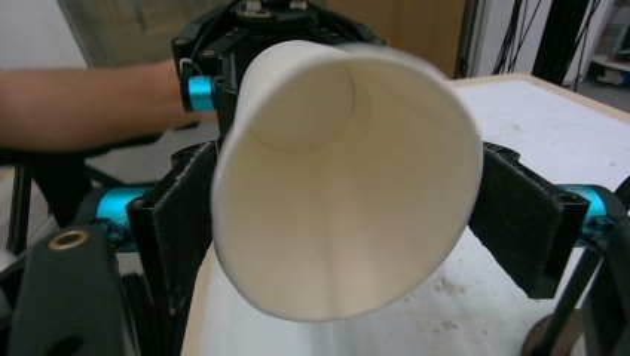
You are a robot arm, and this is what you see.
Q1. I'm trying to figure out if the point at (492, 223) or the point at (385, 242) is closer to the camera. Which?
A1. point at (492, 223)

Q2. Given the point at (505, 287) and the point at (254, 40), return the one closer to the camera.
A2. point at (254, 40)

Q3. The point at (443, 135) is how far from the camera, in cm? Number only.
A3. 9.3

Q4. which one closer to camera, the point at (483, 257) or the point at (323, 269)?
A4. point at (323, 269)

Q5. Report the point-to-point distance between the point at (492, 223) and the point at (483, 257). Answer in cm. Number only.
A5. 18.3

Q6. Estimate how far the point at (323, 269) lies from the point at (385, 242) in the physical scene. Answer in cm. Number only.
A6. 2.4

